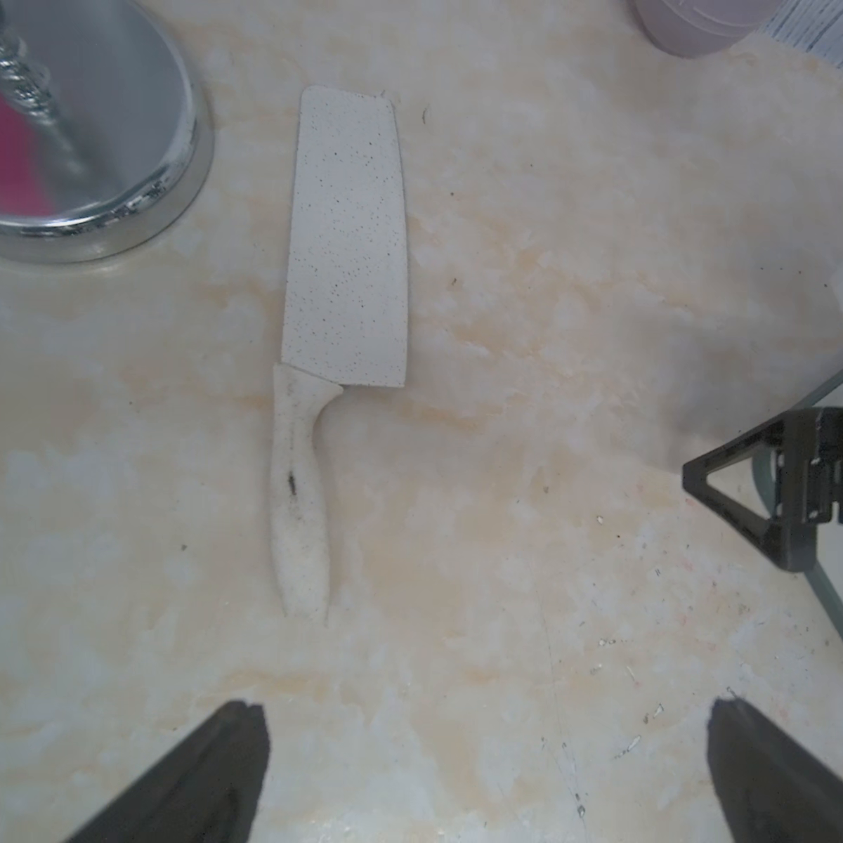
Quick check: fingertips to the knife at [347, 278], along the approach axis, how far, in cm?
21.0
Should the TCP slide left or right to align with the knife at [347, 278]?
left
Teleop check: in the wrist view, should I jog up or down to line up with the knife at [347, 278], and how far, in cm? Positive means down.
-3.8
